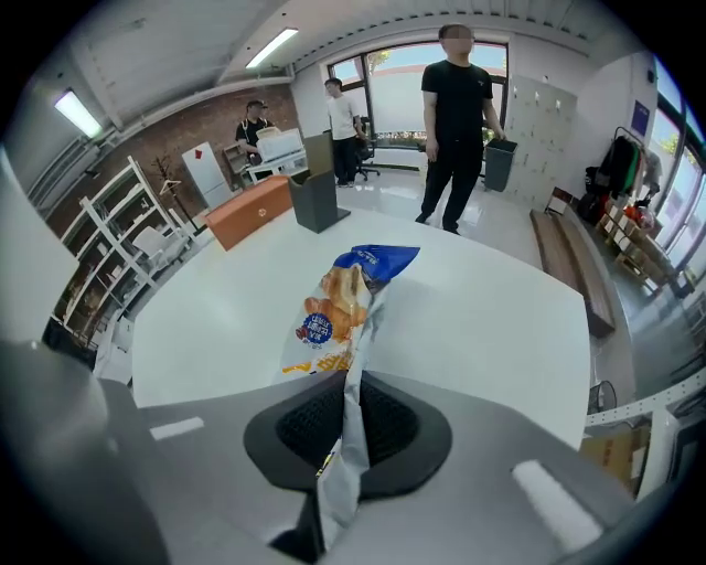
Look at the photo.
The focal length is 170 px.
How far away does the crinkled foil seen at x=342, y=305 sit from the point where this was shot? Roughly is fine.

12 centimetres

